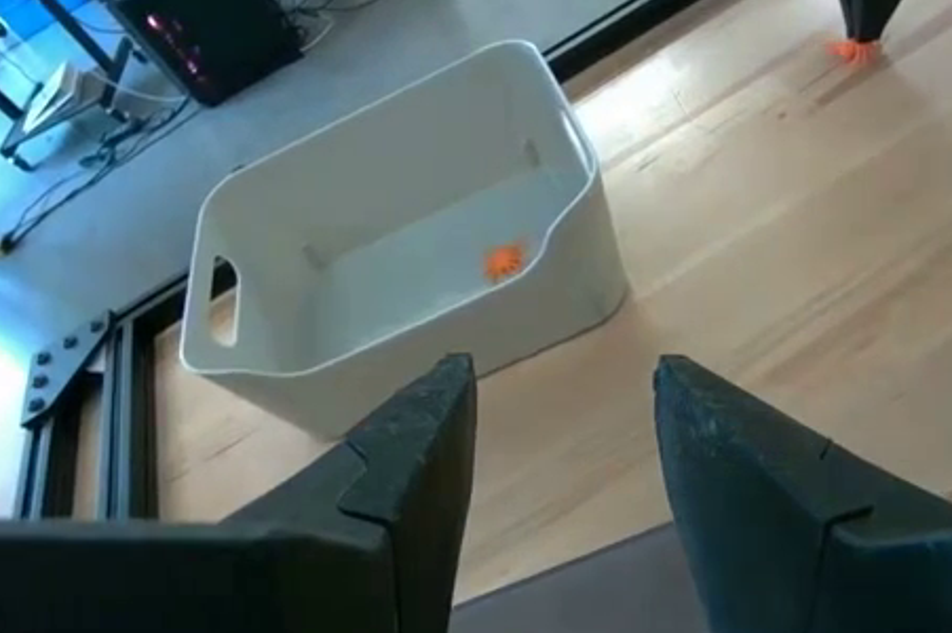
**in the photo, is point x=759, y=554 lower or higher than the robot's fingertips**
lower

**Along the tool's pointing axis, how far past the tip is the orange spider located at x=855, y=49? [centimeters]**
29.1 centimeters

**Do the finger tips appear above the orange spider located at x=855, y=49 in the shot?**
no

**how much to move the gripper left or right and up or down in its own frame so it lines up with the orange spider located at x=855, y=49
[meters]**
0.177 meters right / 0.043 meters up

